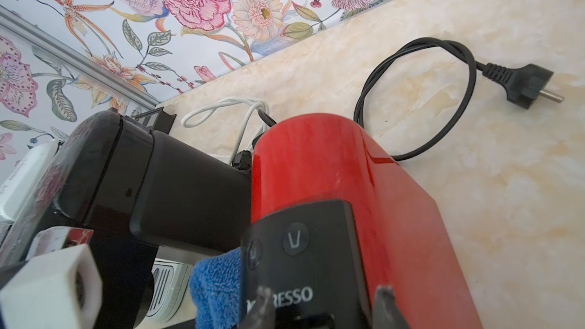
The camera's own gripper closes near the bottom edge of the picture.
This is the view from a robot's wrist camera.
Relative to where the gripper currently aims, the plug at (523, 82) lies 7.4 inches to the right and 1.5 inches up.
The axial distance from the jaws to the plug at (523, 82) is 7.5 inches.
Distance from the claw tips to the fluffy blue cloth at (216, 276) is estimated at 3.2 inches.
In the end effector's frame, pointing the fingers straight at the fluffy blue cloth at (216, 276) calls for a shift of 2.4 inches to the left and 1.3 inches down.
